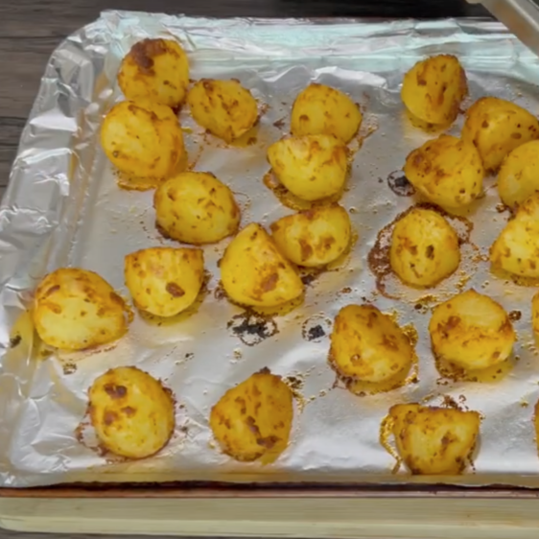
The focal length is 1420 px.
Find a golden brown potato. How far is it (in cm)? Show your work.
Position in the image: (78, 310)
Edge pixels: (34, 299), (128, 322)
Span in the image = √((128 − 34)² + (322 − 299)²) = 97 px
Actual span ≈ 4.6 cm
Distance = focal length × actual span / span in the image = 1420 × 4.6 / 97 = 67.3 cm
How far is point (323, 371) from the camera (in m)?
0.675
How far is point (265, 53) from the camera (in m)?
0.815
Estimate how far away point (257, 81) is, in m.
0.803
